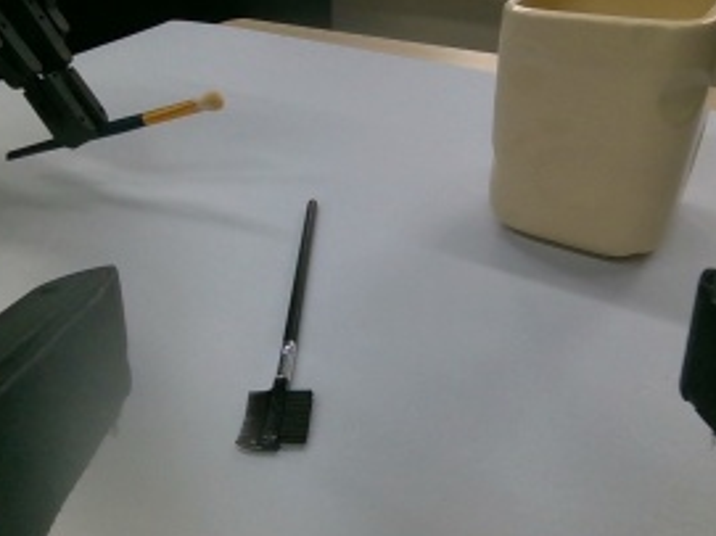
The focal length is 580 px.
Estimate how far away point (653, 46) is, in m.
0.206
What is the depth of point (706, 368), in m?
0.085
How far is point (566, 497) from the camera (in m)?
0.179
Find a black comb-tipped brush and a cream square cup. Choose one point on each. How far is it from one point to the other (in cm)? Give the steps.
Black comb-tipped brush: at (278, 407), depth ≈ 21.4 cm
Cream square cup: at (614, 35), depth ≈ 21.1 cm
Gap in the image plane ≈ 18.6 cm
Depth gap = 21.4 − 21.1 = 0.3 cm
Straight-line distance = √(gap in the image plane² + depth gap²) = √(18.6² + 0.3²) = 18.6 cm
